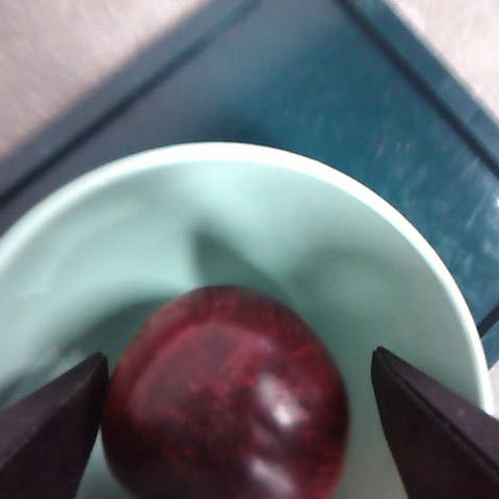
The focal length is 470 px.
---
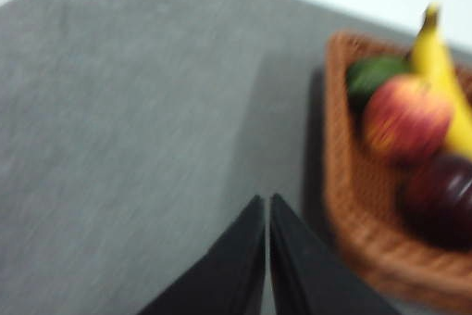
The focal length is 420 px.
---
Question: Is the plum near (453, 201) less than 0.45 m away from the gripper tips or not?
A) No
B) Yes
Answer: B) Yes

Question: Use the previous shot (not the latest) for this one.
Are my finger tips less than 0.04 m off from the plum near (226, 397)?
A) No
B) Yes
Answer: B) Yes

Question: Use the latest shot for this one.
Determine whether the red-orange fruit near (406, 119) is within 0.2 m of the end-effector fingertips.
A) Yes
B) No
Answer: B) No

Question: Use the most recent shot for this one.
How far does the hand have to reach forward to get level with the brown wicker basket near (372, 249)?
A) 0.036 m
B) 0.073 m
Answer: B) 0.073 m

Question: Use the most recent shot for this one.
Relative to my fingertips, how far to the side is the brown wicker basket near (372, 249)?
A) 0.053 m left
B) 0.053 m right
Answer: B) 0.053 m right

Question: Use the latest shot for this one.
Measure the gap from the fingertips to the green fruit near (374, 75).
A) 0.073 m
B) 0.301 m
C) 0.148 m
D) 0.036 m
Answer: B) 0.301 m

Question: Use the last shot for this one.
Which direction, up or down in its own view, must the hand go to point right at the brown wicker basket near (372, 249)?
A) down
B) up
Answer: A) down

